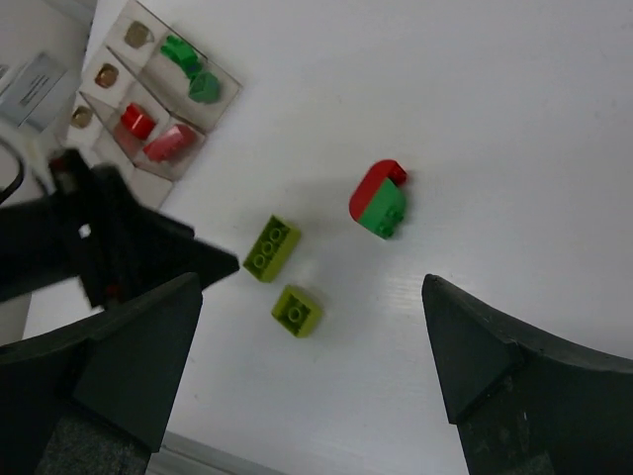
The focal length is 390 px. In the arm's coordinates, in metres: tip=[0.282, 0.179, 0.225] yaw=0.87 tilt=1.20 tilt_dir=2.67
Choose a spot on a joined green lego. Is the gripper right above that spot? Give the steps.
Joined green lego: at (278, 239)
Spot straight below the gripper: (445, 314)
Gap right in the picture ≈ -0.154 m
Gap up in the picture ≈ 0.077 m
Picture right, in the arm's axes = (cos(yaw), sin(yaw)) = (cos(0.87), sin(0.87)) = (0.645, 0.764)
Picture up, in the arm's axes = (-sin(yaw), cos(yaw)) = (-0.764, 0.645)
Move = gap right × picture right + gap up × picture up = -0.154 × (0.645, 0.764) + 0.077 × (-0.764, 0.645) = (-0.158, -0.068) m
Goal = tip + move = (0.282, 0.179) + (-0.158, -0.068) = (0.124, 0.111) m
Length of the move = √((-0.158)² + (-0.068)²) = 0.172 m
Lined up (within 0.02 m)? 0.172 ≥ 0.02, so no
